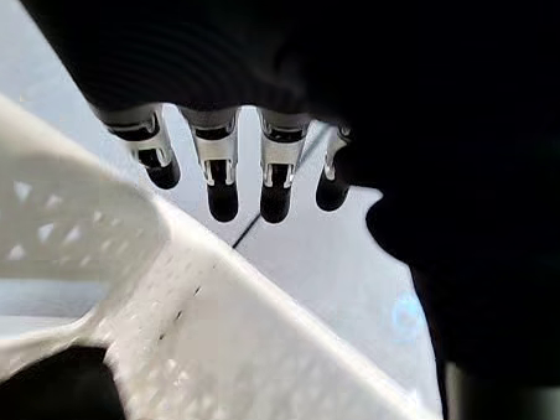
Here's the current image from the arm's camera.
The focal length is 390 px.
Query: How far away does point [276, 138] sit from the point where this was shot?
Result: Approx. 153 mm
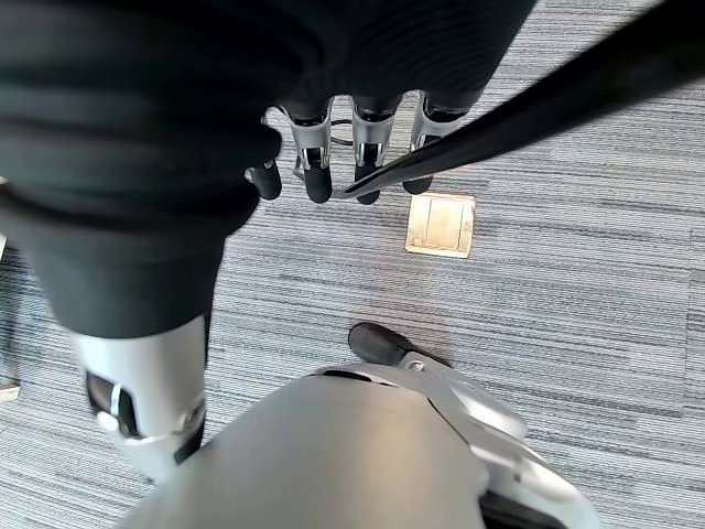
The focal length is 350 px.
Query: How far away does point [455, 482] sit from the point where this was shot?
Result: Approx. 80 mm
